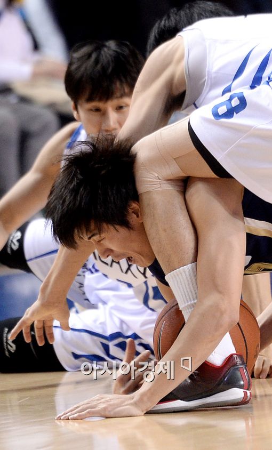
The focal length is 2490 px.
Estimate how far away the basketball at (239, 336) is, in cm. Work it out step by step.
Endpoints: (155, 323), (260, 339)
Physical span ≈ 26.3 cm
Apparent span = sqrt((260 - 155)^2 + (339 - 323)^2) = 106 px
Distance from the camera = focal length * physical span / apparent span = 2490 * 26.3 / 106 = 617.8 cm
